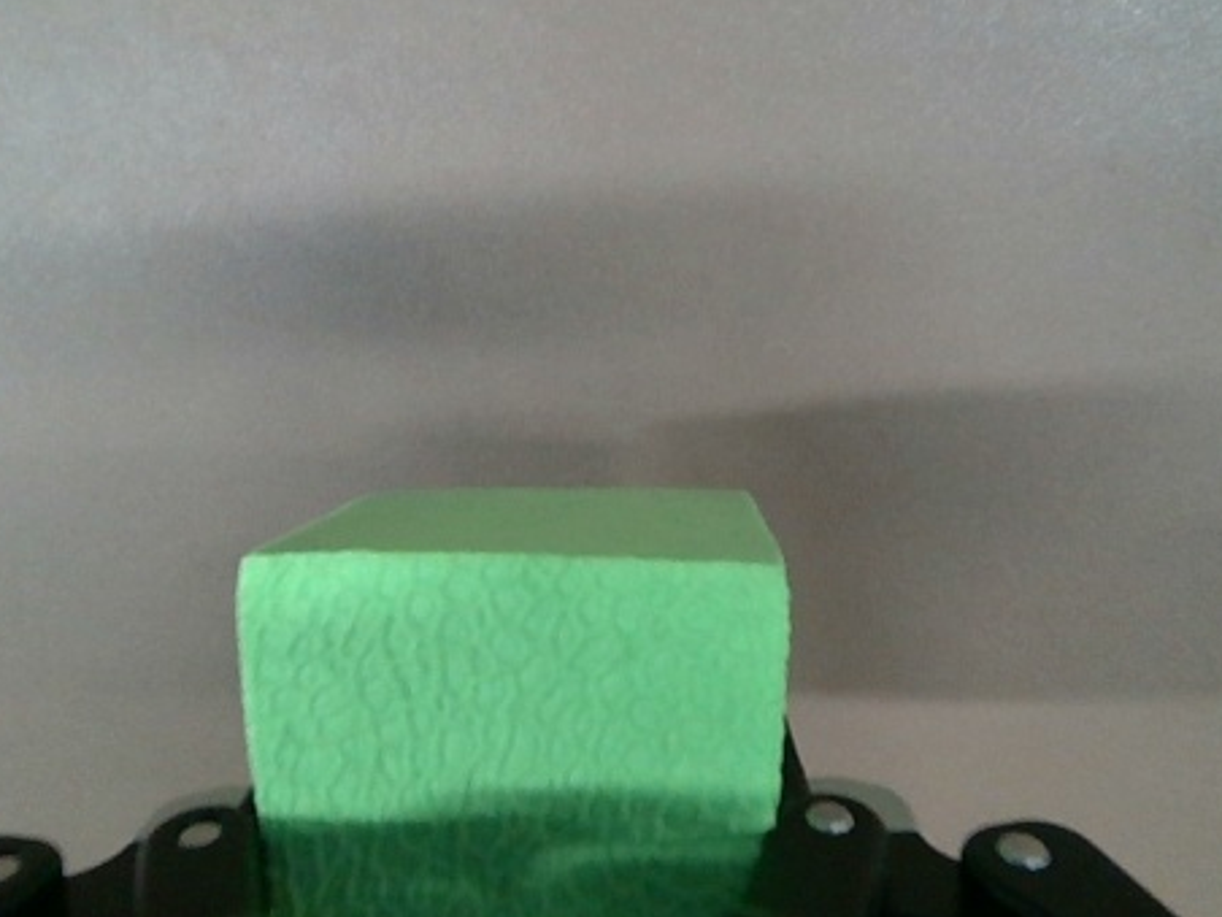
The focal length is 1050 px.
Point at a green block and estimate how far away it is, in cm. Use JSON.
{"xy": [517, 688], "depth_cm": 10.6}
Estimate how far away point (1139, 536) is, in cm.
20.5
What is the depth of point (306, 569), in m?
0.105
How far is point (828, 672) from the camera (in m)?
0.225
